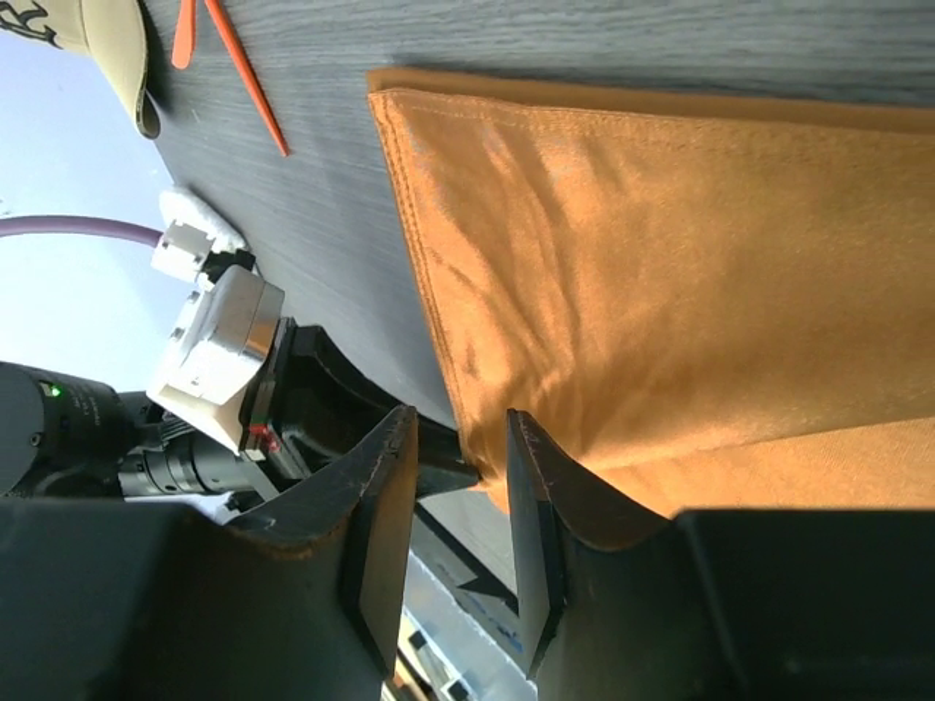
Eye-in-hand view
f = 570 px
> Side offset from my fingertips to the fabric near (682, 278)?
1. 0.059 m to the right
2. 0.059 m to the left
1
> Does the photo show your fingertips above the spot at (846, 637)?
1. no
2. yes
2
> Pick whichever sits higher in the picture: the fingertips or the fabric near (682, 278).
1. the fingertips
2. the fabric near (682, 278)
2
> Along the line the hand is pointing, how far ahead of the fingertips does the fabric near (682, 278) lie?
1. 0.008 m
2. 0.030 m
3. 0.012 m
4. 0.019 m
2
